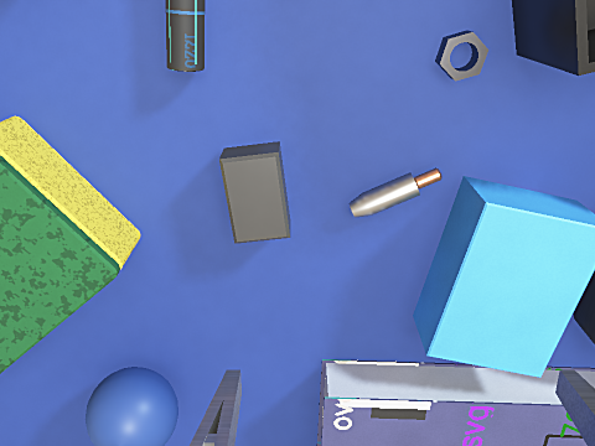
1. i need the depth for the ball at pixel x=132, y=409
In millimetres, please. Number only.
244
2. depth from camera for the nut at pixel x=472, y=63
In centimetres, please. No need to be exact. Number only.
21
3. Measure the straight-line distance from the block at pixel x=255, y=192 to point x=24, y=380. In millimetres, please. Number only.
167
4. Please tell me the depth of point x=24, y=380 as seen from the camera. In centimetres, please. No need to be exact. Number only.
28
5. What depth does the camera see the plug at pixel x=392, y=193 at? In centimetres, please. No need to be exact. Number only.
23
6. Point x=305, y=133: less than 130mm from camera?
no
